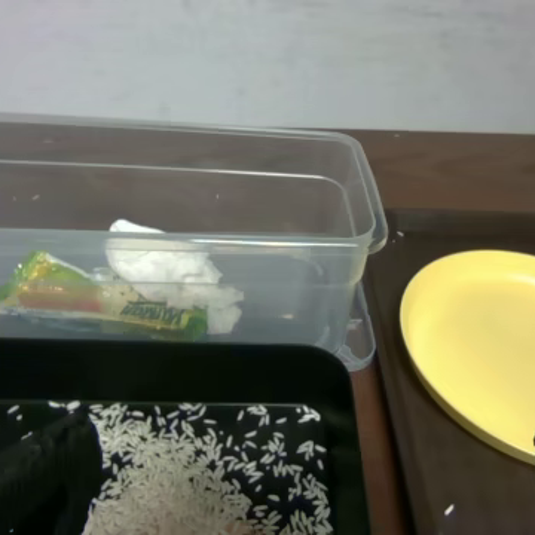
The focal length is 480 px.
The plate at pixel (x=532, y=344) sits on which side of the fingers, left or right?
In this image, the plate at pixel (x=532, y=344) sits on the gripper's right.
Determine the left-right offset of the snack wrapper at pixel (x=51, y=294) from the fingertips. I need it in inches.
Lining my fingers up with the snack wrapper at pixel (x=51, y=294) takes a sideways move of 5.4 inches left.
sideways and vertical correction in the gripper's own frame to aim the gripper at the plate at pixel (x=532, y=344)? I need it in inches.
The alignment correction needed for the plate at pixel (x=532, y=344) in the tool frame is 5.8 inches right and 4.7 inches down.
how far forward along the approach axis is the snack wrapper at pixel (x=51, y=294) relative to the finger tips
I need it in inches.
The remaining forward travel before the fingers are even with the snack wrapper at pixel (x=51, y=294) is 5.8 inches.
